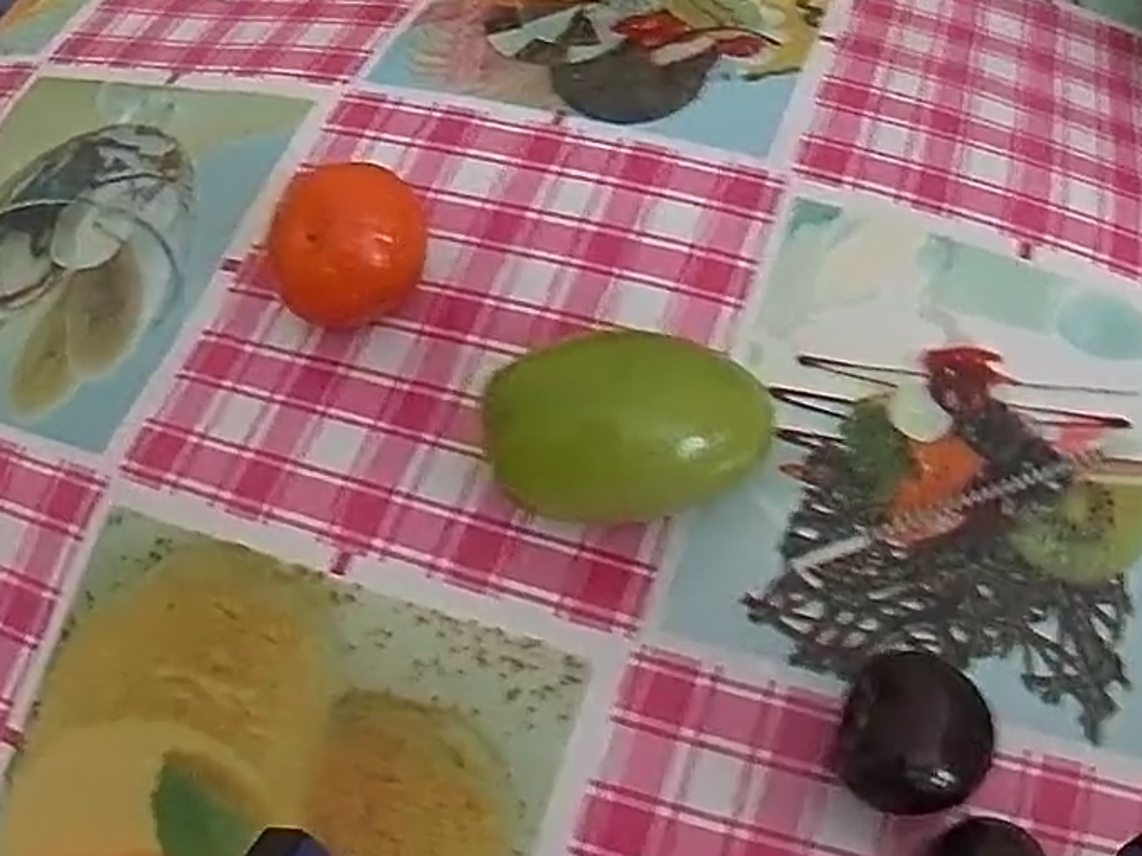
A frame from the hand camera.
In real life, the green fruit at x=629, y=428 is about six centimetres long.
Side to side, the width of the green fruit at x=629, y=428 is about four centimetres.
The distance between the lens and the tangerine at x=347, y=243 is twenty centimetres.
